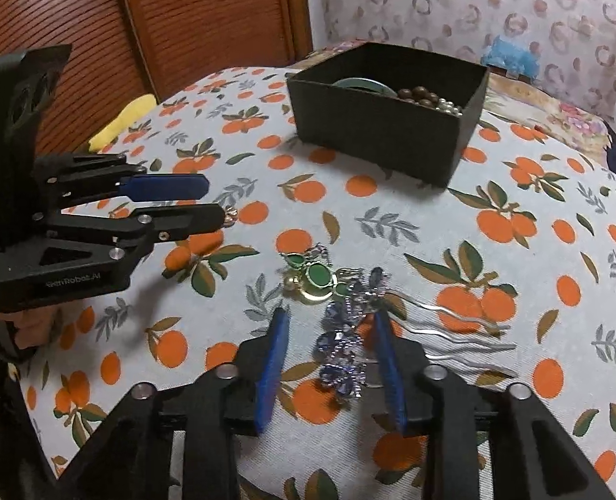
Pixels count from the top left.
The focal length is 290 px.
farther target (pixel column 145, row 348, pixel column 219, row 197) - pixel column 219, row 197
farther target (pixel column 562, row 253, pixel column 296, row 41) - pixel column 296, row 41
pixel column 294, row 235 z-depth - 17 centimeters
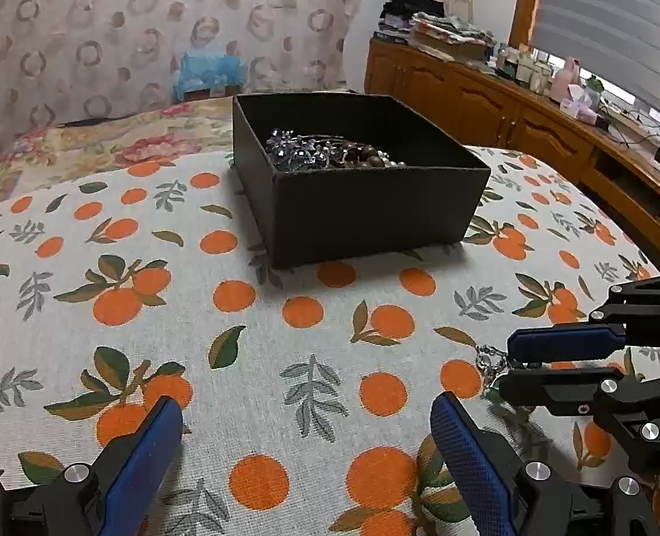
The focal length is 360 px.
farther target (pixel column 87, row 458, pixel column 76, row 102) - pixel column 76, row 102
farther target (pixel column 541, row 346, pixel column 469, row 49) - pixel column 469, row 49
pixel column 282, row 282 z-depth - 18 centimeters
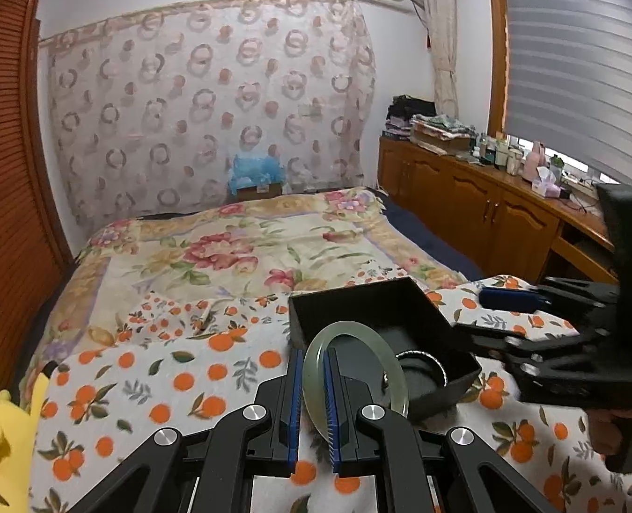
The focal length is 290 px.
farther target (pixel column 351, row 231, pixel column 223, row 290) - pixel column 351, row 231
farther target (pixel column 341, row 232, pixel column 416, row 77) - pixel column 416, row 77
pixel column 410, row 225 z-depth - 122 centimeters
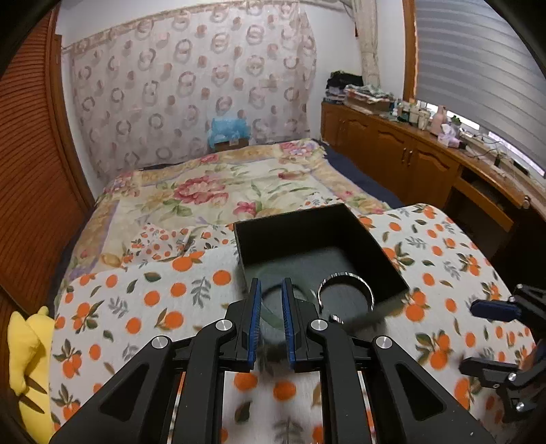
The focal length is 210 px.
farther target (pixel column 391, row 325, pixel column 291, row 58) - pixel column 291, row 58
farther target (pixel column 419, row 293, pixel column 336, row 59) - pixel column 336, row 59
pixel column 232, row 115 z-depth - 170 centimeters
